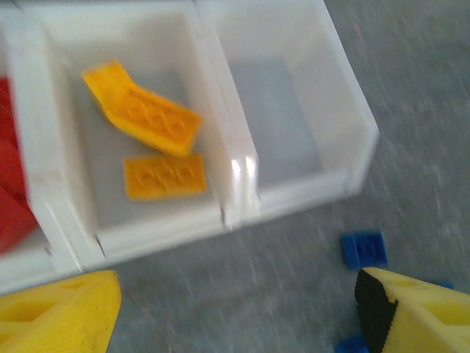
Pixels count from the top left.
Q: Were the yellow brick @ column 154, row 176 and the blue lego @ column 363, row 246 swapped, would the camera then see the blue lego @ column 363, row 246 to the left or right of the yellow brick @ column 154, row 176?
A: Left.
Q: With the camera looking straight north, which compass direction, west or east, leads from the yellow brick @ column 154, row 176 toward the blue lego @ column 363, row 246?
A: East.
